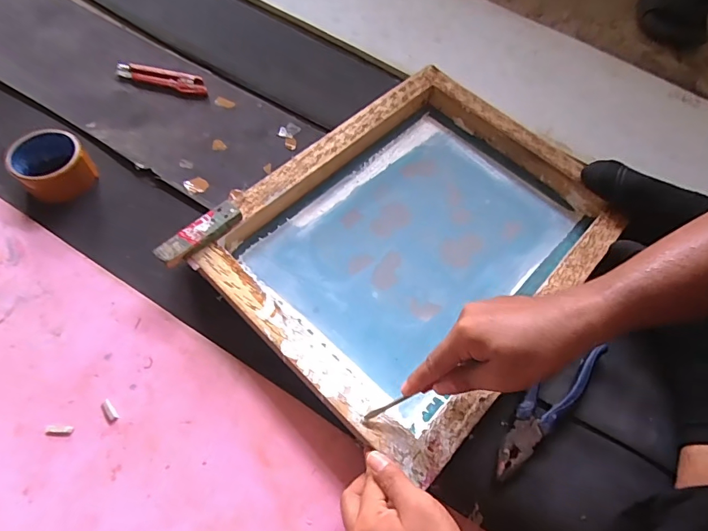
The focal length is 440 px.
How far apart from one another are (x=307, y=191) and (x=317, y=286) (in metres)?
0.133

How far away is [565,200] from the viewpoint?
2.013 ft

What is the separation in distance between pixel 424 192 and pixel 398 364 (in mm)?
249

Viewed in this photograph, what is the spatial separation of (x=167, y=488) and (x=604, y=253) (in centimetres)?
54.7

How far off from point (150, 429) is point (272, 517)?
0.498ft

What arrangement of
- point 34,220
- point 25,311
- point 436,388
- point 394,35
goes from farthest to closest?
point 394,35, point 34,220, point 25,311, point 436,388

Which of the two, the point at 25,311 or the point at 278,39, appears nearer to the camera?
the point at 25,311

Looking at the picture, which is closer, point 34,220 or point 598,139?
point 34,220

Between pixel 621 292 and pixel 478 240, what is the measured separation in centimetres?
25.2

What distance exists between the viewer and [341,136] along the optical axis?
1.959ft

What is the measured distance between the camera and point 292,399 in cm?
46.7

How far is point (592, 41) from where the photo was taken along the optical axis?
0.793 metres

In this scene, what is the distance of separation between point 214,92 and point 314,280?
0.352 metres

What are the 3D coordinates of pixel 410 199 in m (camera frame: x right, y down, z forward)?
(0.078, -0.092, 0.604)

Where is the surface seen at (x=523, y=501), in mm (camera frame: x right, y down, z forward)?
(169, 235, 435)

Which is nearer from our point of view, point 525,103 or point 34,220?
point 34,220

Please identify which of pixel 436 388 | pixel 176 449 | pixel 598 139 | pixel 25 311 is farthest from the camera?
pixel 598 139

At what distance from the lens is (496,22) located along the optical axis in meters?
0.789

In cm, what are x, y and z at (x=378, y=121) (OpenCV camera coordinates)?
(3.5, -20.4, 61.7)

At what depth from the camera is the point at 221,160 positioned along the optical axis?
24.14 inches

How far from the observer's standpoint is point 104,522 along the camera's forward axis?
0.405 meters

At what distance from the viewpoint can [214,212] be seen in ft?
1.679

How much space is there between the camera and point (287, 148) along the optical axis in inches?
24.83
